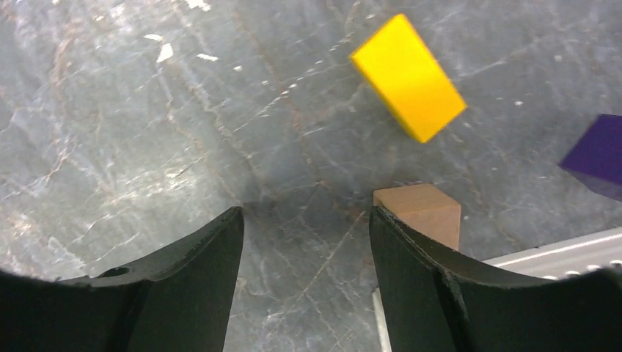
forward distance from the jaw tips along the gripper's pointing direction to the yellow block seen at 394,60 - 3.7 centimeters
the yellow block seen at 394,60 left/right of gripper - right
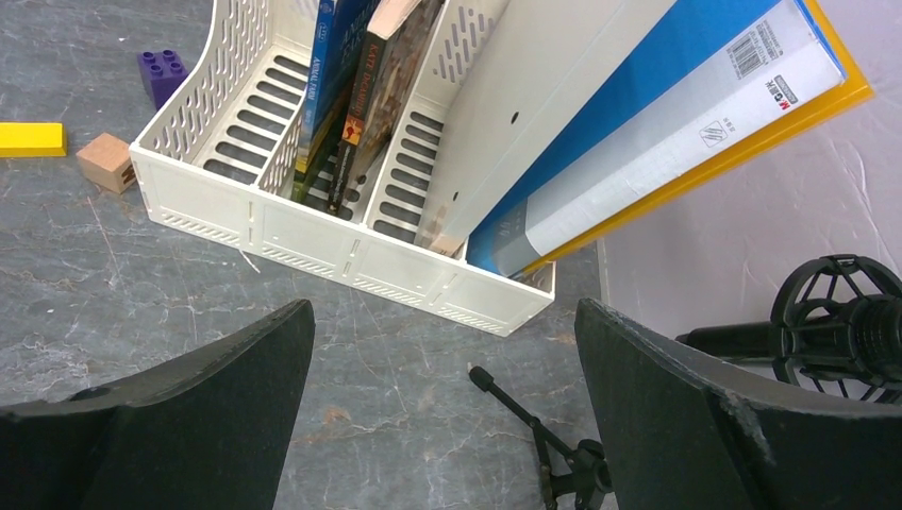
forward distance from the jaw tips along the gripper's pointing direction to the white file organizer seen at 217,111 - 28.7 centimeters
the white file organizer seen at 217,111 left/right of gripper - left
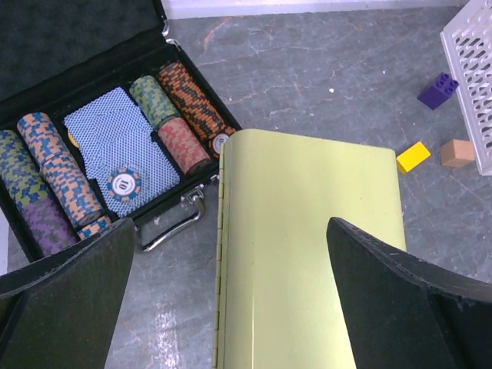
forward distance from the jaw tips along the gripper's pointing direction to the yellow folder seen at 298,180 - 8.7 centimeters
the yellow block seen at 416,154 left/right of gripper - right
